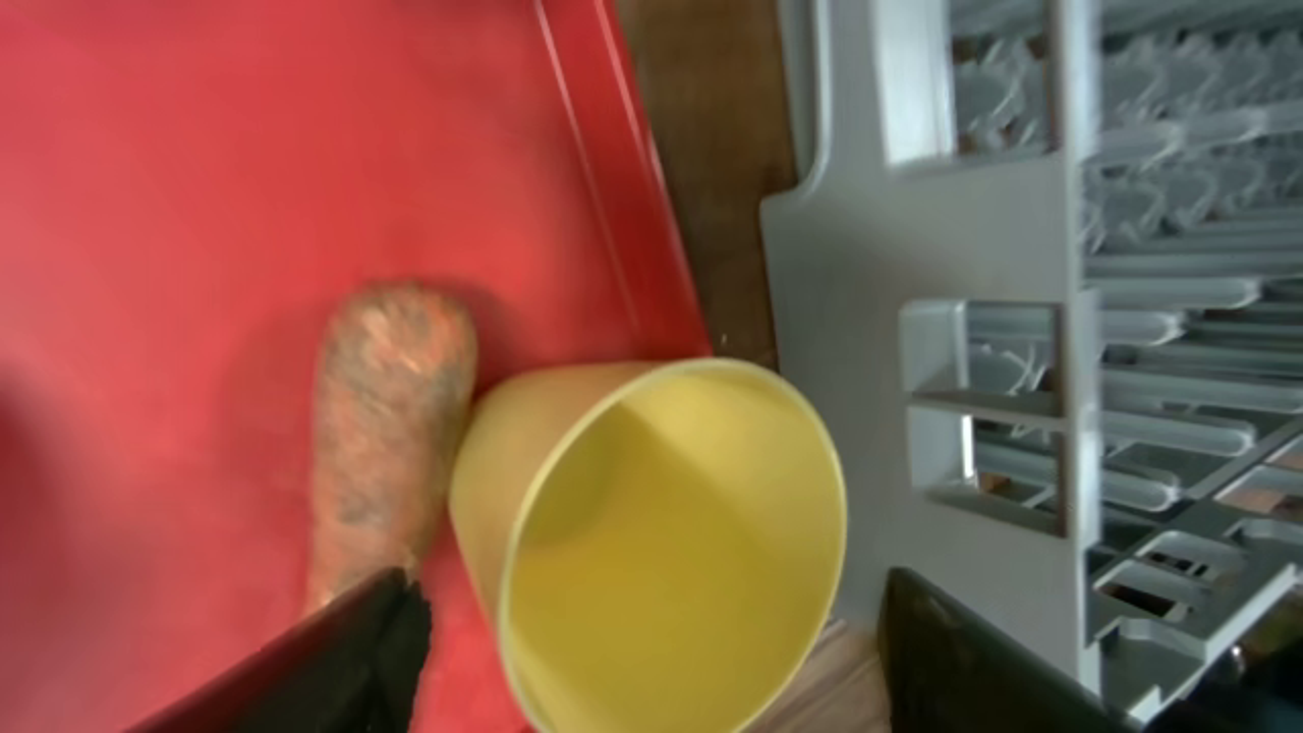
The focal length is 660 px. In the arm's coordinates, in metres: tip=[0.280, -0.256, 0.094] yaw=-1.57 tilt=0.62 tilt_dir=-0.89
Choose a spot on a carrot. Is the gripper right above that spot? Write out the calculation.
Carrot: at (395, 359)
Going straight down, the gripper lands at: (472, 461)
Offset right in the image ≈ -0.024 m
Offset up in the image ≈ 0.032 m
Image right, in the arm's axes = (cos(yaw), sin(yaw)) = (cos(-1.57), sin(-1.57)) = (0.001, -1.000)
Image up, in the arm's axes = (-sin(yaw), cos(yaw)) = (1.000, 0.001)
Move = offset right × image right + offset up × image up = -0.024 × (0.001, -1.000) + 0.032 × (1.000, 0.001) = (0.032, 0.024) m
New position = tip + move = (0.280, -0.256) + (0.032, 0.024) = (0.312, -0.232) m
Length of the move = √(0.032² + 0.024²) = 0.040 m
Lined up (within 0.02 m)? 0.040 ≥ 0.02, so no
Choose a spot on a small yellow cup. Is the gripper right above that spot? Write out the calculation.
Small yellow cup: at (648, 491)
Going straight down, the gripper lands at: (472, 461)
Offset right in the image ≈ 0.042 m
Offset up in the image ≈ -0.007 m
Image right, in the arm's axes = (cos(yaw), sin(yaw)) = (cos(-1.57), sin(-1.57)) = (0.001, -1.000)
Image up, in the arm's axes = (-sin(yaw), cos(yaw)) = (1.000, 0.001)
Move = offset right × image right + offset up × image up = 0.042 × (0.001, -1.000) + (-0.007) × (1.000, 0.001) = (-0.007, -0.042) m
New position = tip + move = (0.280, -0.256) + (-0.007, -0.042) = (0.273, -0.298) m
Length of the move = √((-0.007)² + (-0.042)²) = 0.043 m
Lined up (within 0.02 m)? 0.043 ≥ 0.02, so no
